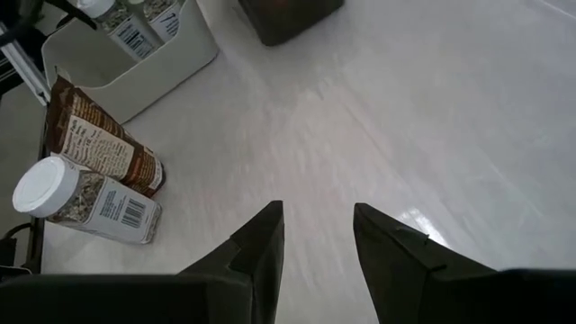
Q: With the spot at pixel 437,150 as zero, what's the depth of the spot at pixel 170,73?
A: 123mm
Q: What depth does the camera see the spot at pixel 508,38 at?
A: 279mm
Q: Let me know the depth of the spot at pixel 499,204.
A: 215mm
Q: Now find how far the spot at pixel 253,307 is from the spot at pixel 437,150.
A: 233mm
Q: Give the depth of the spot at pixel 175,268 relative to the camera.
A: 267mm
